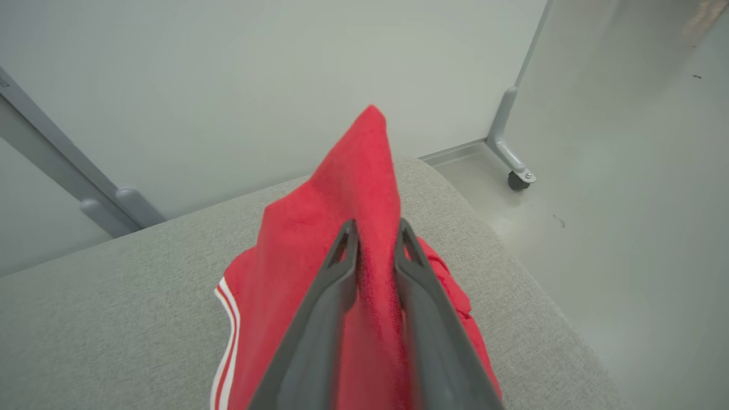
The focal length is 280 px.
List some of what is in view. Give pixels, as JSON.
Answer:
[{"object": "caster", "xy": [517, 181]}, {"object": "garment", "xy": [359, 171]}]

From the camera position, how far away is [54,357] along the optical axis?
0.748 feet

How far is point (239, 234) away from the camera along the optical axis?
31.8cm

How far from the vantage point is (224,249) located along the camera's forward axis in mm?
303

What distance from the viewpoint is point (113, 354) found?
225 mm

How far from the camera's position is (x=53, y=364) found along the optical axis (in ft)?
0.742
